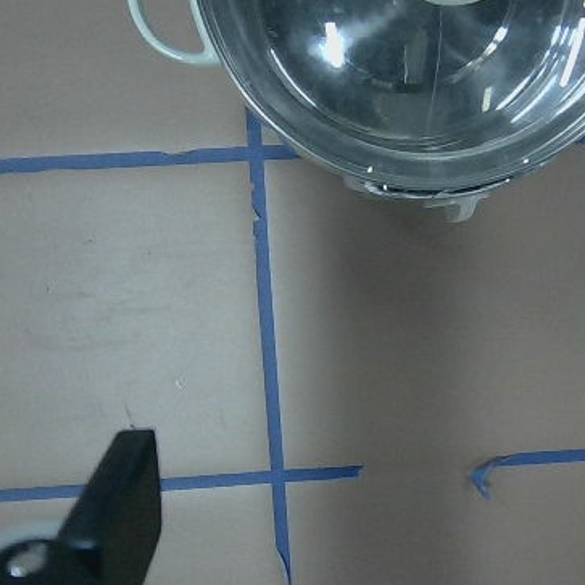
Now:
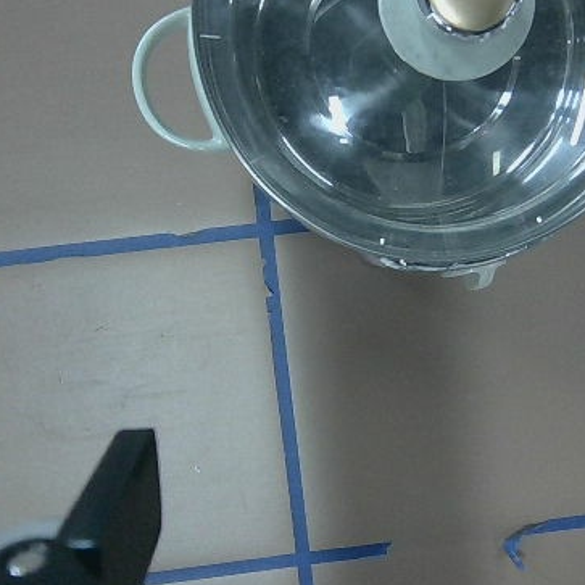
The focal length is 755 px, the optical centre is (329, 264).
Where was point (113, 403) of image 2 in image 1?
[99, 316]
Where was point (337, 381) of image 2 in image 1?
[319, 307]
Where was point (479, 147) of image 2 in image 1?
[471, 82]
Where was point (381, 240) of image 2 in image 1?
[368, 168]
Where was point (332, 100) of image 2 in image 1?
[328, 24]
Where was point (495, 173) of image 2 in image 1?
[485, 109]
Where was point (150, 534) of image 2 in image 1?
on the gripper
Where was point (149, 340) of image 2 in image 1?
[136, 256]
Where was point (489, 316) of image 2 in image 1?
[471, 253]
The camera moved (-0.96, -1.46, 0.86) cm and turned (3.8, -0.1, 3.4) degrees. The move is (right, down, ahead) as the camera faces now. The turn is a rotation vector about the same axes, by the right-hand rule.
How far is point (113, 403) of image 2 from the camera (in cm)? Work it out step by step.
Same point in image 1: (99, 316)
Lens distortion: small
Without the rotation = (99, 316) rotated by (-3.8, 0.1, -3.4) degrees = (104, 380)
Parallax in y = 380 − 403 = -23 px
Pixels from centre = 380 − 264 = 116 px
Depth = (focal length × move down − pixels from centre × move ahead) ÷ parallax = (755 × (-1.46) − 116 × 0.86) ÷ (-23) = (-1102.3 − 99.76) ÷ (-23) = -1202.06 ÷ (-23) = 52.3 cm
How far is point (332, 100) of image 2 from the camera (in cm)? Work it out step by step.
Same point in image 1: (328, 24)
Lens distortion: small
Without the rotation = (328, 24) rotated by (-3.8, 0.1, -3.4) degrees = (317, 78)
Parallax in y = 78 − 100 = -22 px
Pixels from centre = 78 − 264 = -186 px
Depth = (focal length × move down − pixels from centre × move ahead) ÷ parallax = (755 × (-1.46) − (-186) × 0.86) ÷ (-22) = (-1102.3 − (-159.96)) ÷ (-22) = -942.34 ÷ (-22) = 42.8 cm
